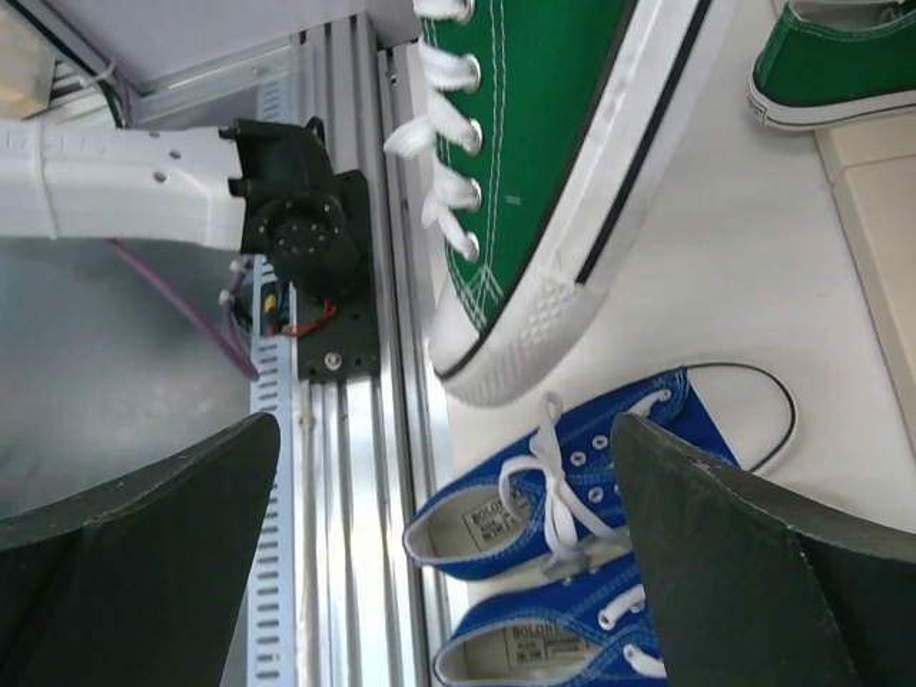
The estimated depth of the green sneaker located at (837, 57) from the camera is 35 cm.
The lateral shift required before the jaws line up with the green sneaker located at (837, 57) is 24 cm to the right.
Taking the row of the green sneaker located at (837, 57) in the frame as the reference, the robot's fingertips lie below it.
